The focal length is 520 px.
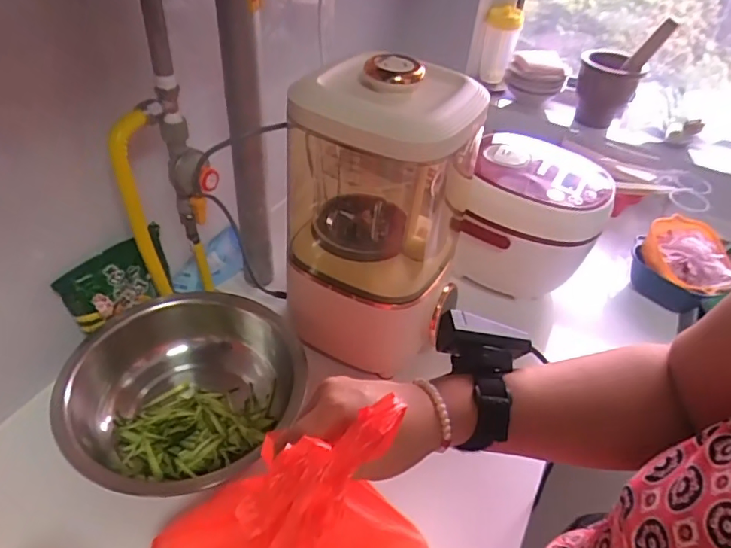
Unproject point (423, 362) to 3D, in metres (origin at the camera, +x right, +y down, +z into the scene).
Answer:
(0.089, 0.135, 0.797)

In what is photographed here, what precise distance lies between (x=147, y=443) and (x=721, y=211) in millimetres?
1147

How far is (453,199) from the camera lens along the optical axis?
2.597ft

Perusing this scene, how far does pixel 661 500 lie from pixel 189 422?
1.672 feet

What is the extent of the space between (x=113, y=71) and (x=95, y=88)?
114mm

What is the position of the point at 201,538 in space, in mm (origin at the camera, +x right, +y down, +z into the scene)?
(-138, 224, 442)

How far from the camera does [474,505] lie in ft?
2.05

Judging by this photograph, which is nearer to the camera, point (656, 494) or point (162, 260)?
point (656, 494)

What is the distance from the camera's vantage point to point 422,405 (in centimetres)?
37.2

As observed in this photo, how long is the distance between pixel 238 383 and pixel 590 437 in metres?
0.48

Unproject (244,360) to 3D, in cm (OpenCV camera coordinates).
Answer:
(-17.1, 12.1, 73.7)

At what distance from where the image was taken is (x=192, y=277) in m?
0.85

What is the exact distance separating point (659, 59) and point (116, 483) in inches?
52.09

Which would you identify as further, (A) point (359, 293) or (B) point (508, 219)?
(B) point (508, 219)

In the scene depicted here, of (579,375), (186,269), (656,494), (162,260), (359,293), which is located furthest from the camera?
(186,269)

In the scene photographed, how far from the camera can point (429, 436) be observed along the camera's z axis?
0.37 meters

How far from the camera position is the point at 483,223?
80.4cm

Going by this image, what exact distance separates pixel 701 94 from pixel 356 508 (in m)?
1.16

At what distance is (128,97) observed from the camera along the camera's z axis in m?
0.82

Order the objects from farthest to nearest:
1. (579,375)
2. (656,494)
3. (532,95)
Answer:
(532,95), (579,375), (656,494)

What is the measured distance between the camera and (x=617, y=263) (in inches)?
52.31

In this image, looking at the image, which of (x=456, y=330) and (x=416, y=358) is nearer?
(x=456, y=330)

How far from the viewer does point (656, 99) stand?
121.0cm
